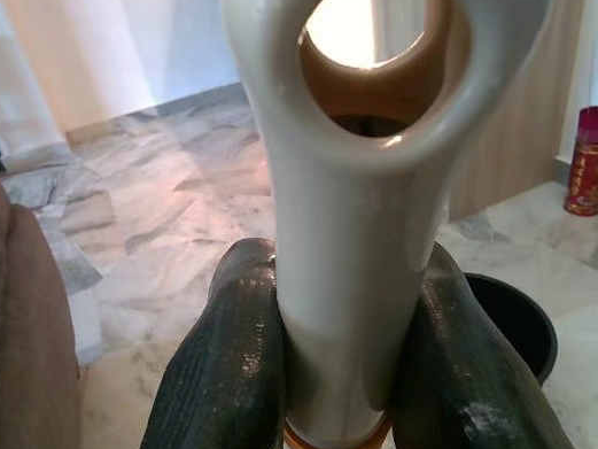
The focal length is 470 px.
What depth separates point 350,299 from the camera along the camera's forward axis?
61 mm

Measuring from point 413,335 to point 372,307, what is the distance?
0.038 ft

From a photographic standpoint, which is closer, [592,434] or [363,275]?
[363,275]

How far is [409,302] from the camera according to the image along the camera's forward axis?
0.213 feet

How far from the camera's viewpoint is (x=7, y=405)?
1.796 feet

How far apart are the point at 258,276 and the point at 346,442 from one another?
0.120ft

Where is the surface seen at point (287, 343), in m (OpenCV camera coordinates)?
(-0.002, 0.018, 0.071)

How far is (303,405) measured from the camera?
7.8 cm

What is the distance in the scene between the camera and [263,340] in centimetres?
6.5

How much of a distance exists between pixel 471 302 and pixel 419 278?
0.013m

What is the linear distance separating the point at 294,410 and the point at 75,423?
3.041 feet

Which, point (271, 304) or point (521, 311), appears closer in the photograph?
point (271, 304)

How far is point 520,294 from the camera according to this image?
2.552 feet

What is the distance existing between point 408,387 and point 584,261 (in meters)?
1.354

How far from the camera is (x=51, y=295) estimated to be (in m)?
0.913

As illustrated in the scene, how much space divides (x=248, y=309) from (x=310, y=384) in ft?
0.055

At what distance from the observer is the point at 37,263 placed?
90.1 centimetres

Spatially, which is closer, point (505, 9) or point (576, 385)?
point (505, 9)

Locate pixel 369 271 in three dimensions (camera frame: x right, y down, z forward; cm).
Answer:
(0.9, 0.6, 5.9)

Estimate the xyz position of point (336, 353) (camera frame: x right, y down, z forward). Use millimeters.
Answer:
(5, 19, 68)

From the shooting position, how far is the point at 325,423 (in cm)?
7.9
